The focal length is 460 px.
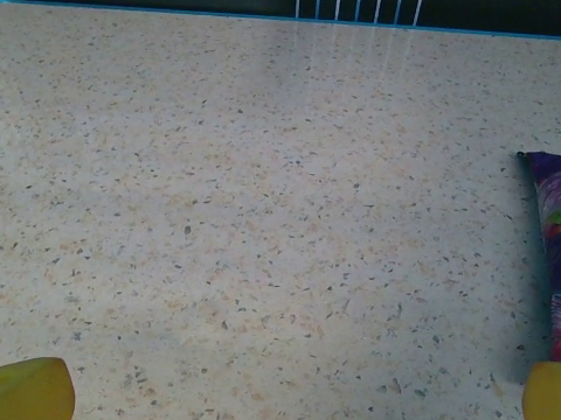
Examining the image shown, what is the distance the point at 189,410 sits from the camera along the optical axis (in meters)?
0.164

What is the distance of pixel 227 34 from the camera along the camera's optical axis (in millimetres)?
370

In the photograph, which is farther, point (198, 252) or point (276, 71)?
point (276, 71)

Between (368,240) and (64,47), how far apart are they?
0.916 feet

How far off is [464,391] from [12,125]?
28.5 centimetres

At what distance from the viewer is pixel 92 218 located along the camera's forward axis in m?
0.228

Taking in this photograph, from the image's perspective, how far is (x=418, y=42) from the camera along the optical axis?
0.372 m

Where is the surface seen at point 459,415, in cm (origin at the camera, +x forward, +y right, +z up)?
(16.5, 6.7, -7.7)

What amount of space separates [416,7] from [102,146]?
0.984ft

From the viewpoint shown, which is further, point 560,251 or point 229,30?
point 229,30

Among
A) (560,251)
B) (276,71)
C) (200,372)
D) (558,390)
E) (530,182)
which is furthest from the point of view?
(276,71)

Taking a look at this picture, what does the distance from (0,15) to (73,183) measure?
0.237 m

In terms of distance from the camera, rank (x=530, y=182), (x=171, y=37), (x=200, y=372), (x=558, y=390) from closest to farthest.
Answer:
(x=558, y=390), (x=200, y=372), (x=530, y=182), (x=171, y=37)

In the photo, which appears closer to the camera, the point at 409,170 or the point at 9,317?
the point at 9,317

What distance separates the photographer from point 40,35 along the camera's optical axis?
361mm

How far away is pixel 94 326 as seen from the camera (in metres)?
0.186

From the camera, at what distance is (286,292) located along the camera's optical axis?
20.1 cm

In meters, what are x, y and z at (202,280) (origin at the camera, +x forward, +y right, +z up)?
(0.204, -0.035, -0.032)

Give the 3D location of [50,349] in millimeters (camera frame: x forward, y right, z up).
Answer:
(179, -90, -55)

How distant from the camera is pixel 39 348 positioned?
0.586 feet

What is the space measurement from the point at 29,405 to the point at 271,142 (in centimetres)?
21.2

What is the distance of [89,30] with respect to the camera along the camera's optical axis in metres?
0.368

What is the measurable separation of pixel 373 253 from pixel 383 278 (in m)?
0.015
